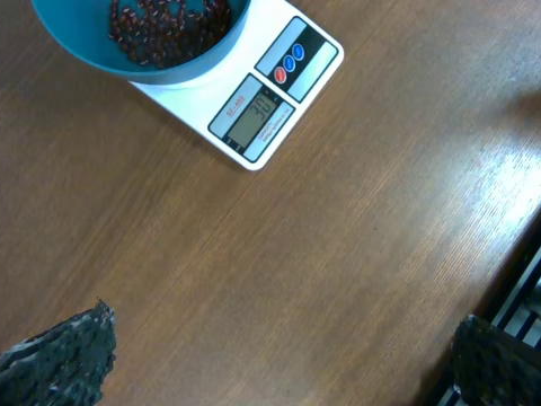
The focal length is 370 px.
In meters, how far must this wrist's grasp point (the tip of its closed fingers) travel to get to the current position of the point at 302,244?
0.262

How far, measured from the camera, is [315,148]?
14.30 inches

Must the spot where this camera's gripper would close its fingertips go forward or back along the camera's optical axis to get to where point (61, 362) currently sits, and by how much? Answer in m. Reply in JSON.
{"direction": "back", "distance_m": 0.019}

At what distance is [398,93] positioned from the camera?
0.367 meters

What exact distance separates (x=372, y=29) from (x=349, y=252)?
23.0 cm

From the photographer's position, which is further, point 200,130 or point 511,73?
point 511,73

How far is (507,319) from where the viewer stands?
33.0 centimetres

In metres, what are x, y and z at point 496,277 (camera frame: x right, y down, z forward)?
(0.225, 0.075, 0.349)

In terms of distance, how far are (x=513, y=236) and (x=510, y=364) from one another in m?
0.340

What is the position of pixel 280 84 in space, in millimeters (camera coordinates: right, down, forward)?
(9, -114, 350)

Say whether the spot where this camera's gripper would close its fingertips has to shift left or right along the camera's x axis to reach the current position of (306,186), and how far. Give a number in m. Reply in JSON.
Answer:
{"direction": "right", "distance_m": 0.031}

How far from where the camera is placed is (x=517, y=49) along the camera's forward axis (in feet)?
1.211

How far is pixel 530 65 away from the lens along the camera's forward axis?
0.367 m

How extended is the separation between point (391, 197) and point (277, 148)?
0.123 metres

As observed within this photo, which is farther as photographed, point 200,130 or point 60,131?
point 60,131

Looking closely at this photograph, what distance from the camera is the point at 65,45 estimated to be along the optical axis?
26.9 centimetres

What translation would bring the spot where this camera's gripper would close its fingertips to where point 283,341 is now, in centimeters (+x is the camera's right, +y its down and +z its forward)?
(0.8, 9.8, 25.3)

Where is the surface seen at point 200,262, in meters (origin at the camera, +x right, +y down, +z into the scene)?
(-0.067, 0.057, 0.355)

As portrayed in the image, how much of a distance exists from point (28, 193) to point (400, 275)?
37.0 centimetres

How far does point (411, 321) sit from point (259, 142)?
0.744 feet

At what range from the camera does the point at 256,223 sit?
35.8cm

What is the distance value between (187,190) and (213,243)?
5.7 centimetres

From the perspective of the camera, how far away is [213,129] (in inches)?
13.57

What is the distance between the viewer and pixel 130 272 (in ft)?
1.167
